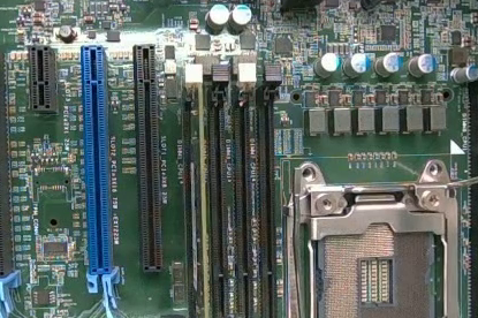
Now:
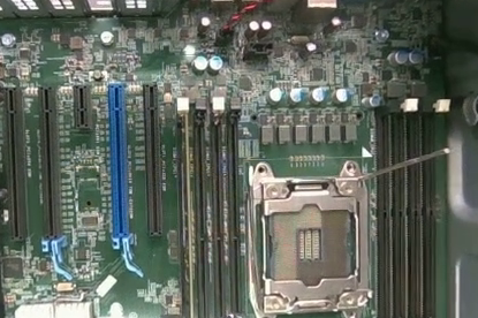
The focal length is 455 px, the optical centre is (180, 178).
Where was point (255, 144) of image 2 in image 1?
[297, 136]
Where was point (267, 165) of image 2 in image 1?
[316, 166]
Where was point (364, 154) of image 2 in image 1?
[453, 151]
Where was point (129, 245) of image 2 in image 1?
[113, 286]
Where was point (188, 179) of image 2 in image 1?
[201, 186]
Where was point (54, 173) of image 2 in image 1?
[0, 178]
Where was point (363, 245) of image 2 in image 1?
[452, 283]
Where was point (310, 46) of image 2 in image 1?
out of view
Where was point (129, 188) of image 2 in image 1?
[113, 200]
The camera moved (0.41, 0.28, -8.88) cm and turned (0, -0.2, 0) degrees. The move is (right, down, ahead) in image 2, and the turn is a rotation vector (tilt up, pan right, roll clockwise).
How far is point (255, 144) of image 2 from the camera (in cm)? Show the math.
Same point in image 1: (297, 136)
Lens distortion: small
Without the rotation = (297, 136) rotated by (0, 0.2, 0) degrees = (299, 136)
Shift in x = 299 − 255 = 44 px
Pixels from centre = 299 − 180 = 119 px
Depth = (focal length × move right − pixels from centre × move ahead) / shift = (455 × 0.41 − 119 × (-8.88)) / 44 = (186.55 − (-1056.72)) / 44 = 1243.27 / 44 = 28.3 cm
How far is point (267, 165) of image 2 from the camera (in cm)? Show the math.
Same point in image 1: (316, 166)
Lens distortion: small
Without the rotation = (316, 166) rotated by (0, 0.2, 0) degrees = (318, 166)
Shift in x = 318 − 267 = 51 px
Pixels from centre = 318 − 180 = 138 px
Depth = (focal length × move right − pixels from centre × move ahead) / shift = (455 × 0.41 − 138 × (-8.88)) / 51 = (186.55 − (-1225.44)) / 51 = 1411.99 / 51 = 27.7 cm
